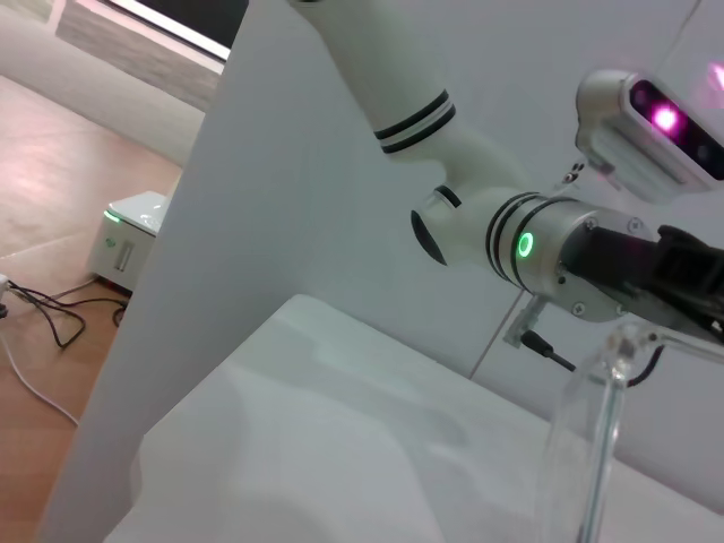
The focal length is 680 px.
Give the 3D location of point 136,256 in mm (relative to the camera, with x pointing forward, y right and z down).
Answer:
(2118, -717, -55)

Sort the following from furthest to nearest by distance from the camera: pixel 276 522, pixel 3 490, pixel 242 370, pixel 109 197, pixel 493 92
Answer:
pixel 109 197
pixel 3 490
pixel 493 92
pixel 242 370
pixel 276 522

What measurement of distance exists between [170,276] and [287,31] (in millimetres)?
298

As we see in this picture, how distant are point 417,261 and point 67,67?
4275 millimetres

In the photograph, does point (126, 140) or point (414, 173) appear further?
point (126, 140)

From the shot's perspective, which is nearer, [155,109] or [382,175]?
[382,175]

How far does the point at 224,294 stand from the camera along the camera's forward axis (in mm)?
775

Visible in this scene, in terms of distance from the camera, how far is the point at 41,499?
128.0 cm

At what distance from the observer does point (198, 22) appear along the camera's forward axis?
5231 mm

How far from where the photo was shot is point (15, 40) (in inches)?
170.04

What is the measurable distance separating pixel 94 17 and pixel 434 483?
554.3cm

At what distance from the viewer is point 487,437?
657mm

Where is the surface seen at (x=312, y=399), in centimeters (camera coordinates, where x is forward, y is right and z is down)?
(56.0, -4.6, 10.3)

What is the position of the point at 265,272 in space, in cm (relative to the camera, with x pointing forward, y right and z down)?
(76.1, -11.6, -0.2)

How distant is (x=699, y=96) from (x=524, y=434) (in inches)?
14.59

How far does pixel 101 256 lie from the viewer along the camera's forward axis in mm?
2137

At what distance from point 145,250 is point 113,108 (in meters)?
2.33

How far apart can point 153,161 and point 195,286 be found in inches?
120.68

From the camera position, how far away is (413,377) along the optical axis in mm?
697

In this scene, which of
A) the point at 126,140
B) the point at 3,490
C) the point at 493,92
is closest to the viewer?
the point at 493,92

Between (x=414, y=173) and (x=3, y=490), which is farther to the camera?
(x=3, y=490)

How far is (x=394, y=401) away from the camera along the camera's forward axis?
631mm

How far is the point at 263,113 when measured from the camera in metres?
0.71
